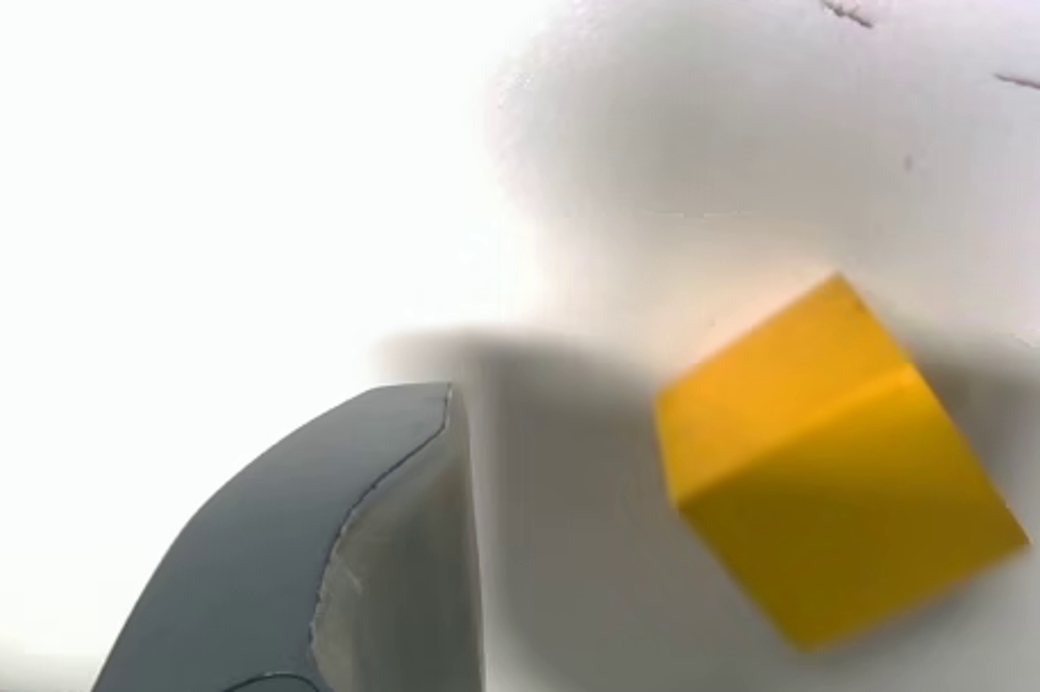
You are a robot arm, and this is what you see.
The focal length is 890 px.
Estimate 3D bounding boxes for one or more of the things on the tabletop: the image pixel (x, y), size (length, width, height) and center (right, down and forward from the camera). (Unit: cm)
yellow cube: [811, 454]; [4.2, 4.0, 3.9]; [5.3, 1.9, 15.9] cm

